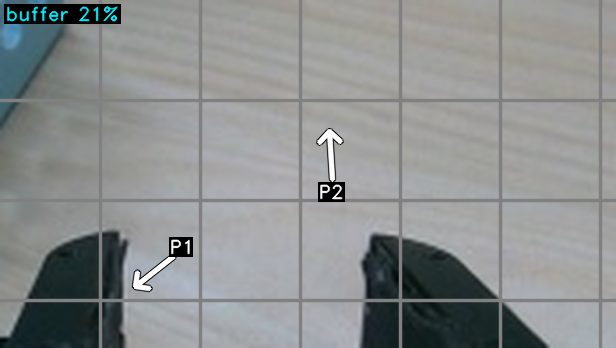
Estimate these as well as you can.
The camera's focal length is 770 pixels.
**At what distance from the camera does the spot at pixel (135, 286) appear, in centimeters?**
18.4

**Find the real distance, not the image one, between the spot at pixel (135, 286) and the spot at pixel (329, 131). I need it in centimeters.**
6.8

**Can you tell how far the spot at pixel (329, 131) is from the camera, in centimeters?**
21.3

